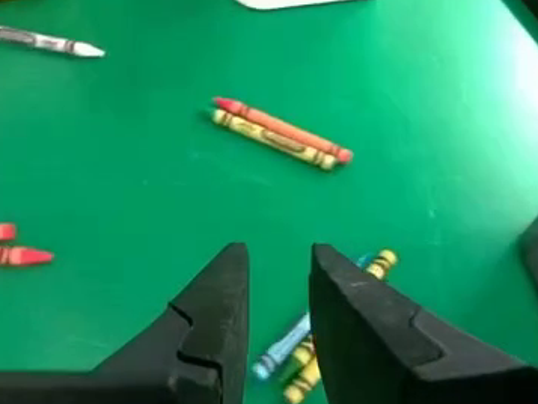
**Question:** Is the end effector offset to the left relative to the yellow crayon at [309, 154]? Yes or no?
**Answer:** Yes.

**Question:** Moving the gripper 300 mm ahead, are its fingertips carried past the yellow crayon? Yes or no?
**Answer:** Yes.

